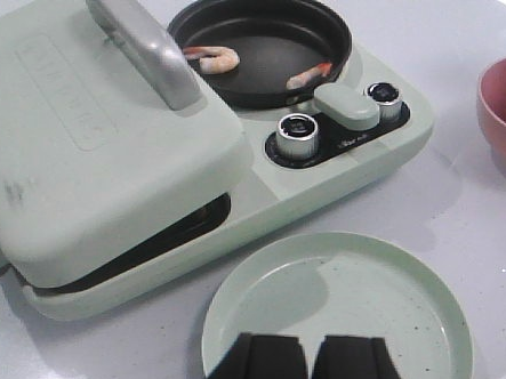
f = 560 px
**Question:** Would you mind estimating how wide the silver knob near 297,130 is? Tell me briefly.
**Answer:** Looks like 1.2 inches.

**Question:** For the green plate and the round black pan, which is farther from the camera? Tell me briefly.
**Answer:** The round black pan.

